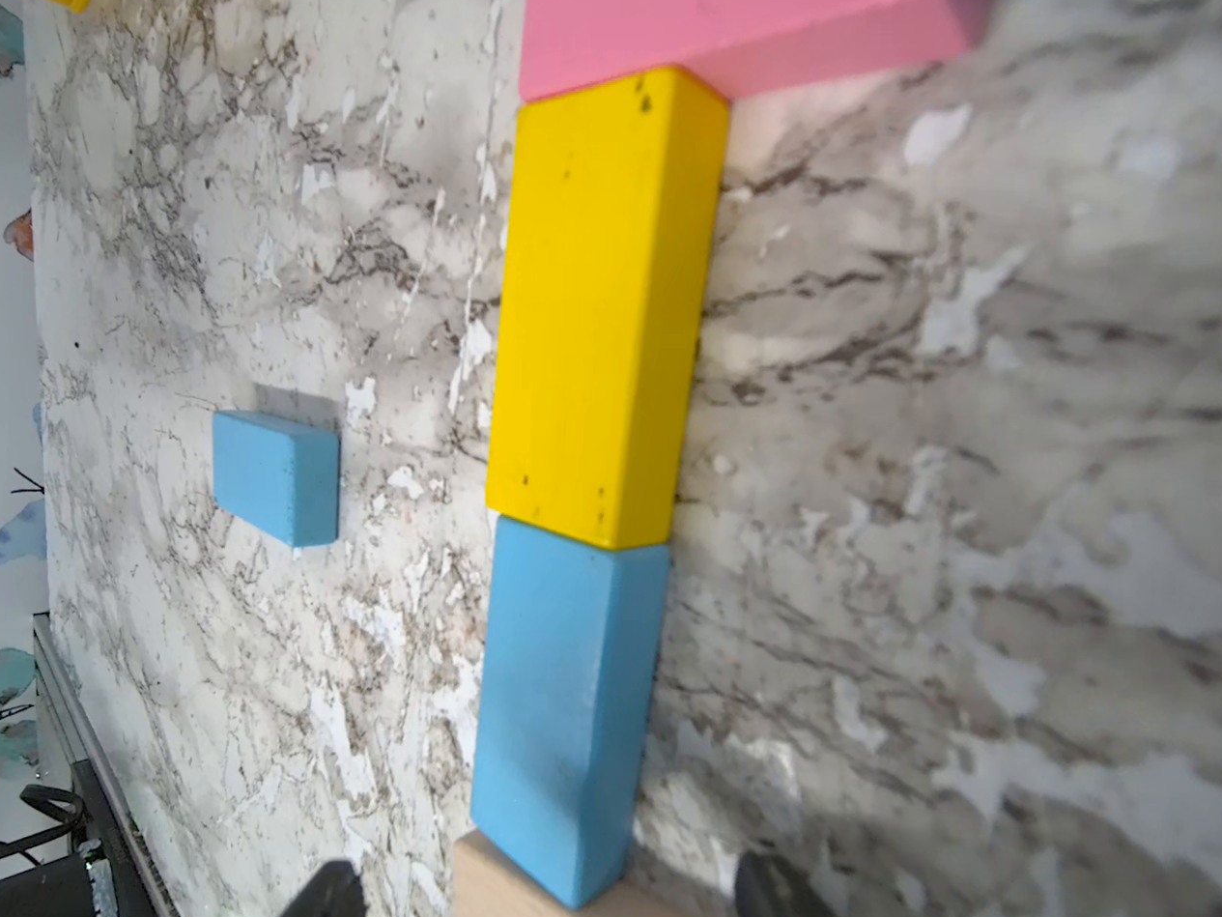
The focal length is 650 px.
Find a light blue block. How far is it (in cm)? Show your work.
Position in the image: (578, 602)
Endpoints: (537, 881), (584, 544)
Apparent size = √((584 − 537)² + (881 − 544)²) = 340 px
Physical size ≈ 5.7 cm
Distance = focal length × physical size / apparent size = 650 × 5.7 / 340 = 10.9 cm
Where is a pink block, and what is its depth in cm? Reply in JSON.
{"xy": [765, 22], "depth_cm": 7.4}
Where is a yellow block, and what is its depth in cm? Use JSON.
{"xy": [623, 143], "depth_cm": 8.8}
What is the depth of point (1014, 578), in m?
0.07
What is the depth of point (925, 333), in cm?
7.8
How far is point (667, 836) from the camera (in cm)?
11.2
